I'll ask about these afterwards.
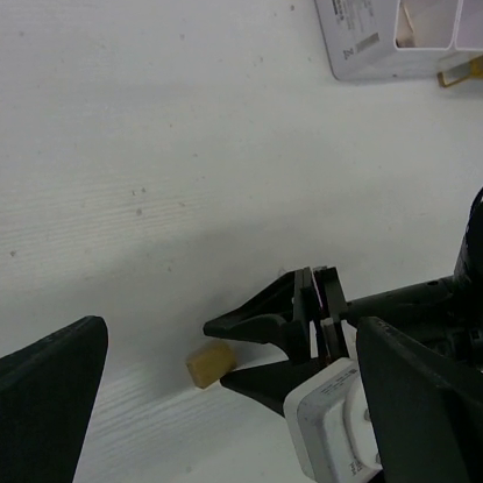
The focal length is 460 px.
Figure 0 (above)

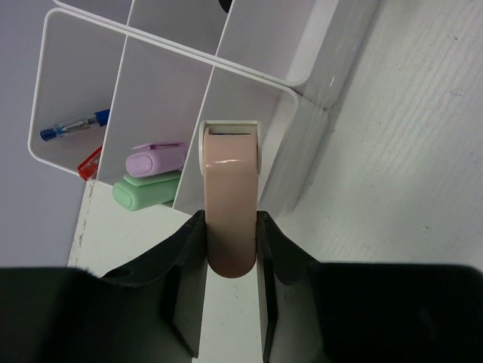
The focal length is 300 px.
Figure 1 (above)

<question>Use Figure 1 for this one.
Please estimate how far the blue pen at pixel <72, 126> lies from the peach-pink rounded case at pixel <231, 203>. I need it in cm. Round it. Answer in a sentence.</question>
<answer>I'd say 15 cm.</answer>
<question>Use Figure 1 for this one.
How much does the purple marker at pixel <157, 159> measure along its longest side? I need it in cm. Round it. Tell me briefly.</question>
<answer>3 cm.</answer>
